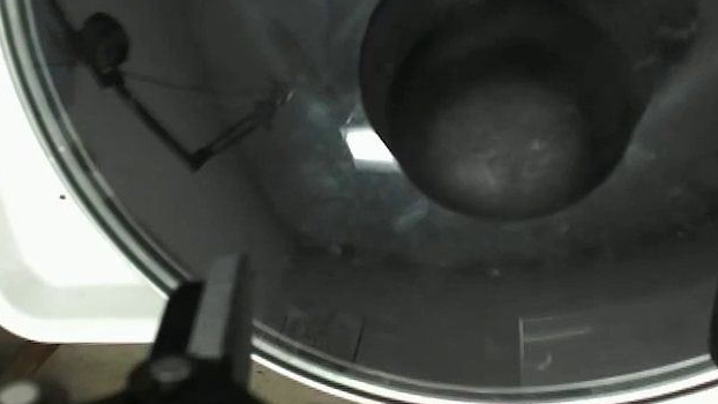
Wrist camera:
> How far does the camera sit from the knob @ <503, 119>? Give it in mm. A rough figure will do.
From the lens, the knob @ <503, 119> is about 159 mm away.
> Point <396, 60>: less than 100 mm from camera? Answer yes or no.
no
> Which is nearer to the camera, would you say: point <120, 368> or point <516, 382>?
In the comparison between point <120, 368> and point <516, 382>, the closer to the camera is point <516, 382>.
